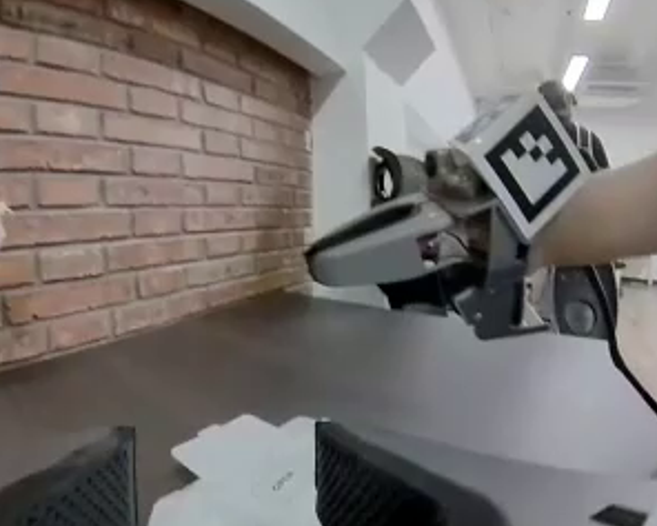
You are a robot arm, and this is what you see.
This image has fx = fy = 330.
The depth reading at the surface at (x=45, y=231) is 39 cm.
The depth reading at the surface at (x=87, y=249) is 46 cm.
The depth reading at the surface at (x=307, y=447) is 26 cm.
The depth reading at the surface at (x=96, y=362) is 42 cm.
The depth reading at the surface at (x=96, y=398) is 33 cm.
